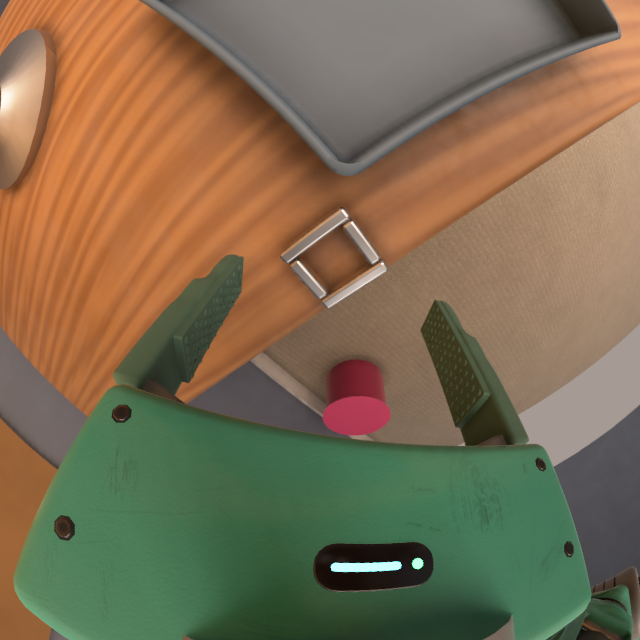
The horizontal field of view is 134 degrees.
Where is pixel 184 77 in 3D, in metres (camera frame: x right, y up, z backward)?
(-0.092, 0.165, -0.118)

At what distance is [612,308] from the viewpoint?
106.6 centimetres

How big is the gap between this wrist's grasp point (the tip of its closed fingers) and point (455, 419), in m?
0.085

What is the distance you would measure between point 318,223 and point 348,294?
0.054 meters

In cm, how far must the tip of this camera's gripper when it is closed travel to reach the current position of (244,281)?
9.4

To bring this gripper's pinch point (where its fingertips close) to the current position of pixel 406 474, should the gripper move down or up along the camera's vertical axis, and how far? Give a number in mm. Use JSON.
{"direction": "down", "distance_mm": 41}

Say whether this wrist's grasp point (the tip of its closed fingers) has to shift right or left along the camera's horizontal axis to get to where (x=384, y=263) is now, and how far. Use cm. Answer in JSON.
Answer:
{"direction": "right", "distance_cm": 3.3}

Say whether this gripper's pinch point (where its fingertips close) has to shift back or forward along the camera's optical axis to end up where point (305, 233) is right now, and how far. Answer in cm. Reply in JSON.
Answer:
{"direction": "forward", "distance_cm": 2.5}

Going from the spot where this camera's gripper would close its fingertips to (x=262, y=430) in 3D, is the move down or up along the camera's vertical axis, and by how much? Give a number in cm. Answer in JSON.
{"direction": "down", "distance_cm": 3.3}

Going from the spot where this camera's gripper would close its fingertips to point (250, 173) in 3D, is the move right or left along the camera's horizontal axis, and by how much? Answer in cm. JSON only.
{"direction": "left", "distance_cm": 5.6}

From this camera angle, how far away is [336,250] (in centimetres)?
19.0

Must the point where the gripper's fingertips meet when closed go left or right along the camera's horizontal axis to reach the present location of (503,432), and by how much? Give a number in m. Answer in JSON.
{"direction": "right", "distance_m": 0.052}

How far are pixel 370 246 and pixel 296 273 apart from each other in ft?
0.174

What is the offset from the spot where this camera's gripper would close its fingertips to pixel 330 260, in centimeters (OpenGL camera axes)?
(-0.2, 3.0, -4.9)

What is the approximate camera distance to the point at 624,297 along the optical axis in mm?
1009

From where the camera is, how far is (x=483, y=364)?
3.89 inches

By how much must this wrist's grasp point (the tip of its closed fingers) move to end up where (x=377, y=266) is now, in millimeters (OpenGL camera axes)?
(29, 23, -34)

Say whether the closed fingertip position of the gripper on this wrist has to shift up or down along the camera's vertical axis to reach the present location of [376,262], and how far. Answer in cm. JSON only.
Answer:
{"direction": "up", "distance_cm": 2.5}

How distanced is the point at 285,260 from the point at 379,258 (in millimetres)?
63

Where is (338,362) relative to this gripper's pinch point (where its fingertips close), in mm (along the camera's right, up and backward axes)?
(84, -228, -1229)
